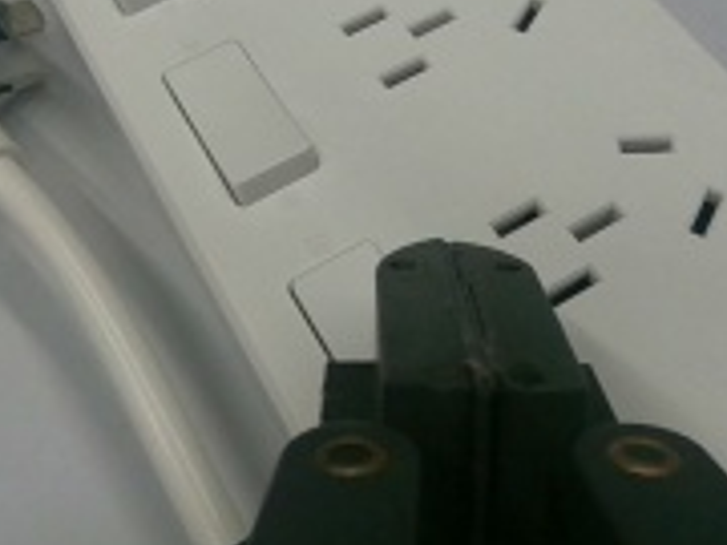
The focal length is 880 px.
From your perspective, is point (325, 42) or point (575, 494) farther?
point (325, 42)

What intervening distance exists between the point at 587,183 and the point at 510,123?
15 mm

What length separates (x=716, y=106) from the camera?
13.1 cm

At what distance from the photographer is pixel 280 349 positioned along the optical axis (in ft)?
0.382

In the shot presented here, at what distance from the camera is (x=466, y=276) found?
92 millimetres

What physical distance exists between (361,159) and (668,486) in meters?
0.075

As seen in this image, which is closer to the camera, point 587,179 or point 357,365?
point 357,365

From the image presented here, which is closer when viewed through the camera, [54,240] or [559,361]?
[559,361]

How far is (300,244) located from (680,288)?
0.052 m

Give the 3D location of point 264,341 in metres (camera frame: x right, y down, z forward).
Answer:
(-0.013, 0.009, 0.117)

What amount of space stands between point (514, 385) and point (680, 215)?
61mm

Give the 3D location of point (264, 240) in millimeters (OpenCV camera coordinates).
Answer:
(-14, -5, 124)

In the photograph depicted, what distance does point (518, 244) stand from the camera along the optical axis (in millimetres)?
122

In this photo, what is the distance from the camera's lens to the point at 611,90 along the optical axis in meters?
0.133

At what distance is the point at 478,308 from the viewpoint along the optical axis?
0.282 ft

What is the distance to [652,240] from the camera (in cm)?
12.2

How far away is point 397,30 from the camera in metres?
0.140

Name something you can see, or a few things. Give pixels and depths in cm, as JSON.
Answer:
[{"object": "white power strip", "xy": [567, 127], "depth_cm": 13.0}]
